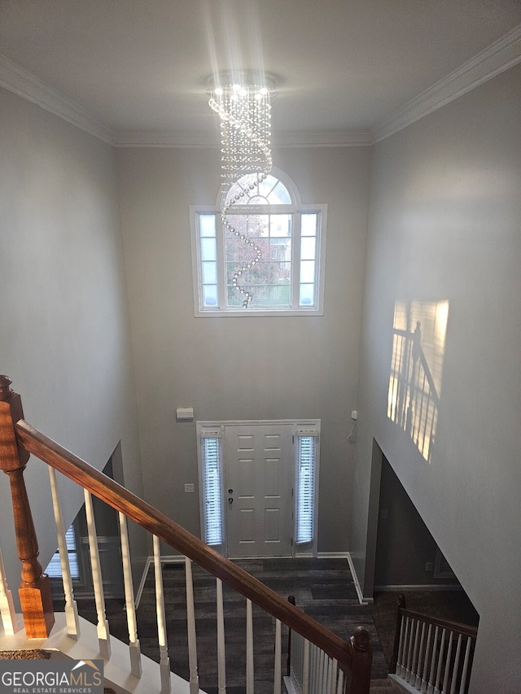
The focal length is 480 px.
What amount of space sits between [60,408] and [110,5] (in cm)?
268

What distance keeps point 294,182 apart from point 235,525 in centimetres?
465

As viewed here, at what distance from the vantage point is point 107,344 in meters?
5.04

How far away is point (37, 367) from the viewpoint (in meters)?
3.34

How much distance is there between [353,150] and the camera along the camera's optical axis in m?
5.56

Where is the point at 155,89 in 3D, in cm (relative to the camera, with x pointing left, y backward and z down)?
(81, -371, -197)

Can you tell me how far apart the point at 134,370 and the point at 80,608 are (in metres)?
2.88

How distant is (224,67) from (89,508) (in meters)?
2.84

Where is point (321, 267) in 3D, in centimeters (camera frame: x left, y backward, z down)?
(-74, -590, -97)

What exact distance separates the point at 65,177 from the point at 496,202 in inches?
127

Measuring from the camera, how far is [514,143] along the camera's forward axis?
257cm

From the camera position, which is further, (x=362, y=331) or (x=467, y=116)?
(x=362, y=331)

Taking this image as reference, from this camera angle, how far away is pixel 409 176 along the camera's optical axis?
4277mm

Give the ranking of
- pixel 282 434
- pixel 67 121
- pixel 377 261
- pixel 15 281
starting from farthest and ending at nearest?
pixel 282 434
pixel 377 261
pixel 67 121
pixel 15 281

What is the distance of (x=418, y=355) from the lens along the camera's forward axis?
13.2ft

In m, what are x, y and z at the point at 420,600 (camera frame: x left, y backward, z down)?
(-2.11, -6.38, 3.34)

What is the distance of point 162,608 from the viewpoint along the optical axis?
5.91ft

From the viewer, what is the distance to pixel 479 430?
294 cm

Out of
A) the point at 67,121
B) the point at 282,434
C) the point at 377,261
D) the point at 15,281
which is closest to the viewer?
the point at 15,281

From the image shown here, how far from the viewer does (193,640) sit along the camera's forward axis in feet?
6.00

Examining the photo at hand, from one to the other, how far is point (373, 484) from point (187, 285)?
3.27m

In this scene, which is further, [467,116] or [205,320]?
[205,320]

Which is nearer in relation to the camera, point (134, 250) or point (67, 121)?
point (67, 121)
